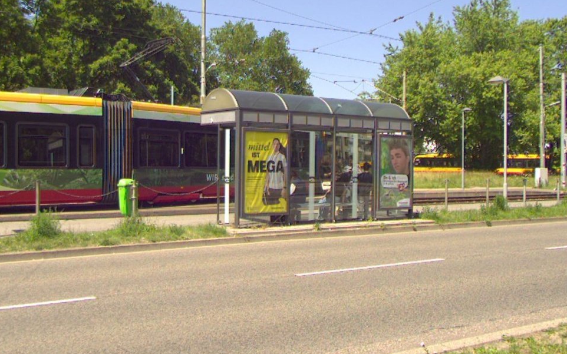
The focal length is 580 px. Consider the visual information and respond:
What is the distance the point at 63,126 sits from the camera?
637 inches

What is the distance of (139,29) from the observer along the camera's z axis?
44350 mm

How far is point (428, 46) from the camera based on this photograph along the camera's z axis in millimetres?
71215

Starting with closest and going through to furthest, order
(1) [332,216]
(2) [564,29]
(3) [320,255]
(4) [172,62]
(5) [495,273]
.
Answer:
(5) [495,273] < (3) [320,255] < (1) [332,216] < (4) [172,62] < (2) [564,29]

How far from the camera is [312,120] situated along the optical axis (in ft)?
45.3

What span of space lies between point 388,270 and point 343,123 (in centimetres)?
625

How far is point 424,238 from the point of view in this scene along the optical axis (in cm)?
1254

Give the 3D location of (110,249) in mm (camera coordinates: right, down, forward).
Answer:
(-3084, 1250, 10078)

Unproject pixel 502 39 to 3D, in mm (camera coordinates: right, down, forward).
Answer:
(24579, -15179, 70281)

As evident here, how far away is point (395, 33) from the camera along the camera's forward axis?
241 ft

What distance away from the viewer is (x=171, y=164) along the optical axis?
63.0 ft

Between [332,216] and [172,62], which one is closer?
[332,216]

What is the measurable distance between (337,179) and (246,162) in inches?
115

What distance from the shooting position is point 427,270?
8854 millimetres

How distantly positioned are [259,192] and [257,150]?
0.89 m

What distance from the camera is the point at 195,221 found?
12.3 m

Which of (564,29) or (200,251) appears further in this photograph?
(564,29)

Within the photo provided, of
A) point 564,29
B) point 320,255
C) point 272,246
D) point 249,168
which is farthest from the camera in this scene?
point 564,29

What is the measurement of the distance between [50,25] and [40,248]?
3420cm

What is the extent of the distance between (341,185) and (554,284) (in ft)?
23.5

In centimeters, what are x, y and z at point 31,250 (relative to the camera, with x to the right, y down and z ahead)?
(-419, 119, 922)

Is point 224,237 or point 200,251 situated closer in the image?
point 200,251

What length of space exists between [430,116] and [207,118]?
64291 mm
